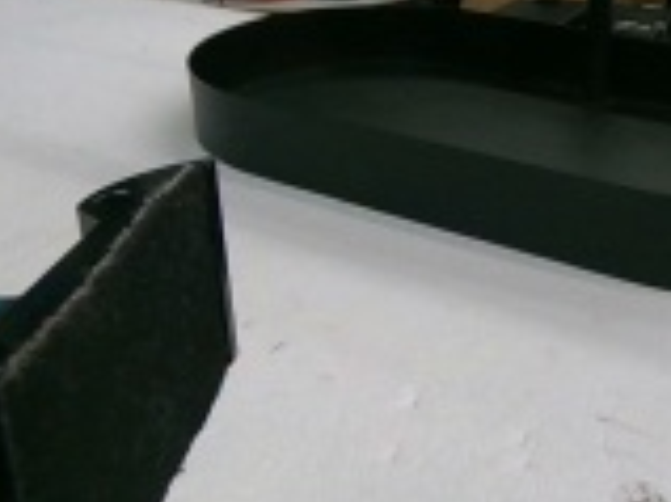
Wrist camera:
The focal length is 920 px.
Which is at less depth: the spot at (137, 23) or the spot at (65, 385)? The spot at (65, 385).
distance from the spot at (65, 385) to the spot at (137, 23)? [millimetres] 526 mm.
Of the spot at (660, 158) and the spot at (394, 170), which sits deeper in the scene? The spot at (660, 158).
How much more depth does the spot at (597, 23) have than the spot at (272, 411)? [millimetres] 155 mm.
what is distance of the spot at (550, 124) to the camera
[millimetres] 386 mm.
